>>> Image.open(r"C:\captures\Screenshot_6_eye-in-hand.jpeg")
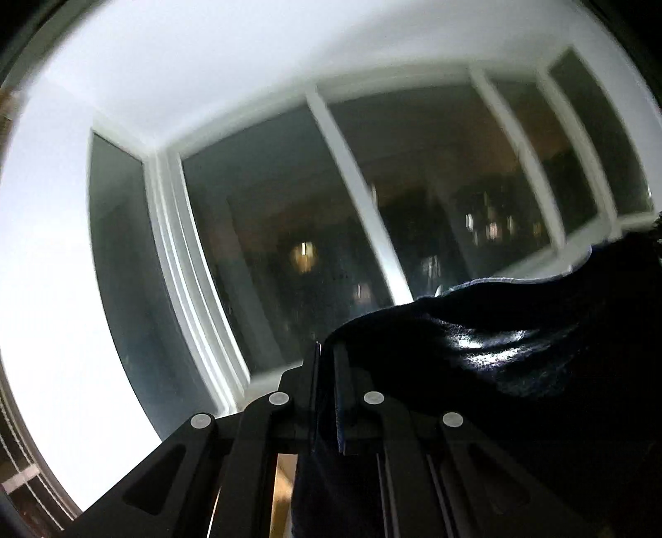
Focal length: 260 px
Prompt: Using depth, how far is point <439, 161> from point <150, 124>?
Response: 119.9 centimetres

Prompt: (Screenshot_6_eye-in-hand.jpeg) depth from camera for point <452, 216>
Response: 84.3 centimetres

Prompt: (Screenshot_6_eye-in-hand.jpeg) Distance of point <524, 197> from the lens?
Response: 82.2 centimetres

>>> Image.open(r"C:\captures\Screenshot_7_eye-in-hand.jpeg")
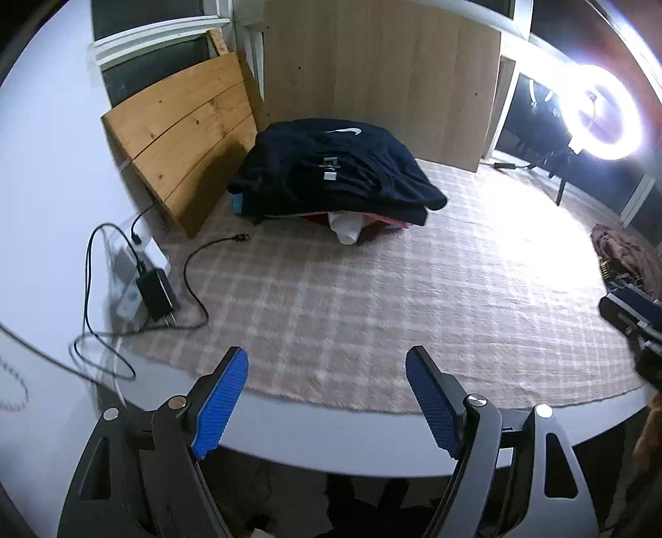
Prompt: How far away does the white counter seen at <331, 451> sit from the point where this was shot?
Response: 24.8 centimetres

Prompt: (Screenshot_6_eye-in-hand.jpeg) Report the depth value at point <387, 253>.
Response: 84.3 centimetres

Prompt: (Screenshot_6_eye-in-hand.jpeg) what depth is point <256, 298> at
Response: 89.4 centimetres

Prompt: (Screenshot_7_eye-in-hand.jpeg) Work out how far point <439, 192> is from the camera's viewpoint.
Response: 34.5 centimetres

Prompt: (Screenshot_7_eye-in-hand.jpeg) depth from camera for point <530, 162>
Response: 55.1 centimetres

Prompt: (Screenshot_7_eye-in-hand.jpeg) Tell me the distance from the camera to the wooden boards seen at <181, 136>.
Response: 33.7 centimetres

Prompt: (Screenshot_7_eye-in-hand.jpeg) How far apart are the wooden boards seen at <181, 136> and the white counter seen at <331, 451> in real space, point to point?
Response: 52.8 centimetres

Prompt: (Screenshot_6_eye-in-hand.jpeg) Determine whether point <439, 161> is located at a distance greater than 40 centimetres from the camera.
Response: yes

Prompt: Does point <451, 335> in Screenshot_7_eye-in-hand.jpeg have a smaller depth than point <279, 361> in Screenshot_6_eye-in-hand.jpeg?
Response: yes

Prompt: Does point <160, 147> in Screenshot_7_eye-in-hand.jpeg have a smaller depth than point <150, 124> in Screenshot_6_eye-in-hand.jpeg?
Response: yes

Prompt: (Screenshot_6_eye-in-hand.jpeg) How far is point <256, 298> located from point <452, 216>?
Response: 77.7 centimetres

